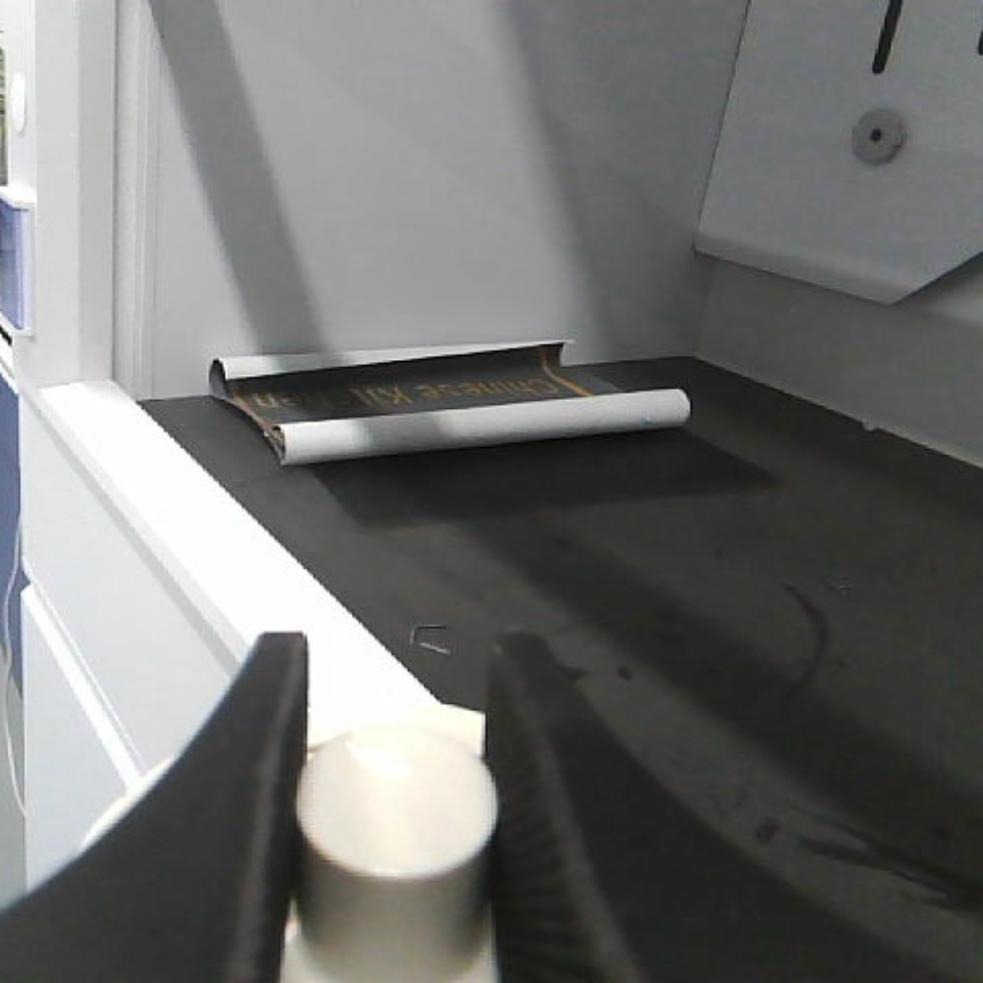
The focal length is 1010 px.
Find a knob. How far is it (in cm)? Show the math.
Location: (398, 830)
Endpoints: (304, 851), (486, 851)
Apparent span = 486 - 304 = 182 px
True span ≈ 1.9 cm
Distance = focal length × true span / apparent span = 1010 × 1.9 / 182 = 10.5 cm
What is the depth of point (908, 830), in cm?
48.2
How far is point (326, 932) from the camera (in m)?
0.100
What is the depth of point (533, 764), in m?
0.090
